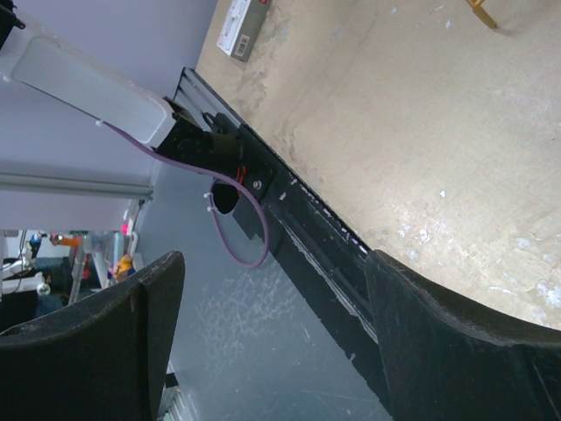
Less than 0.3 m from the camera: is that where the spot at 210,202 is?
no
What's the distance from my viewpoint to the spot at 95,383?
0.076 m
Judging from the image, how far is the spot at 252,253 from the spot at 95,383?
0.509 m
